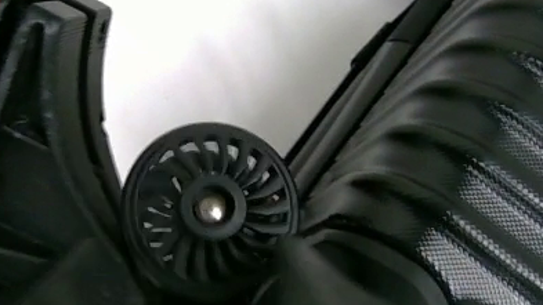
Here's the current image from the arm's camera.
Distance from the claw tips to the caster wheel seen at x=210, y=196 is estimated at 20 mm.
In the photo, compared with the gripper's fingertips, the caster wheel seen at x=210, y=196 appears higher.
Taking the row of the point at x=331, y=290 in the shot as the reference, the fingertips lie above it.
